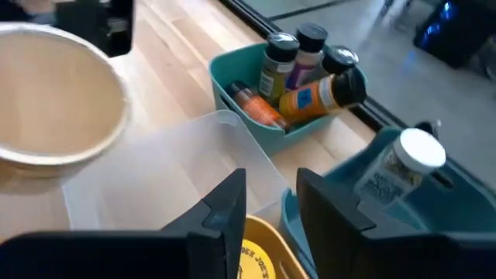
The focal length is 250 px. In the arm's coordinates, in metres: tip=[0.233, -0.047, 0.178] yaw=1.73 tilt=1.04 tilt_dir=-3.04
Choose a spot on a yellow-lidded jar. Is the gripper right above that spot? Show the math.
Yellow-lidded jar: pixel (260, 252)
Going straight down, the gripper lands at: (249, 240)
Offset right in the image ≈ 0.007 m
Offset up in the image ≈ -0.007 m
Image right, in the arm's axes = (cos(yaw), sin(yaw)) = (cos(1.73), sin(1.73)) = (-0.159, 0.987)
Image up, in the arm's axes = (-sin(yaw), cos(yaw)) = (-0.987, -0.159)
Move = offset right × image right + offset up × image up = 0.007 × (-0.159, 0.987) + (-0.007) × (-0.987, -0.159) = (0.006, 0.008) m
Goal = tip + move = (0.233, -0.047) + (0.006, 0.008) = (0.239, -0.039) m
Length of the move = √(0.006² + 0.008²) = 0.010 m
Lined up (within 0.02 m)? 0.010 < 0.02, so yes
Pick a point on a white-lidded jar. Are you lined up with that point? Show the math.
White-lidded jar: pixel (403, 167)
Going straight down, the gripper lands at: (249, 240)
Offset right in the image ≈ 0.159 m
Offset up in the image ≈ 0.084 m
Image right, in the arm's axes = (cos(yaw), sin(yaw)) = (cos(1.73), sin(1.73)) = (-0.159, 0.987)
Image up, in the arm's axes = (-sin(yaw), cos(yaw)) = (-0.987, -0.159)
Move = offset right × image right + offset up × image up = 0.159 × (-0.159, 0.987) + 0.084 × (-0.987, -0.159) = (-0.108, 0.144) m
Goal = tip + move = (0.233, -0.047) + (-0.108, 0.144) = (0.125, 0.097) m
Length of the move = √((-0.108)² + 0.144²) = 0.180 m
Lined up (within 0.02 m)? 0.180 ≥ 0.02, so no
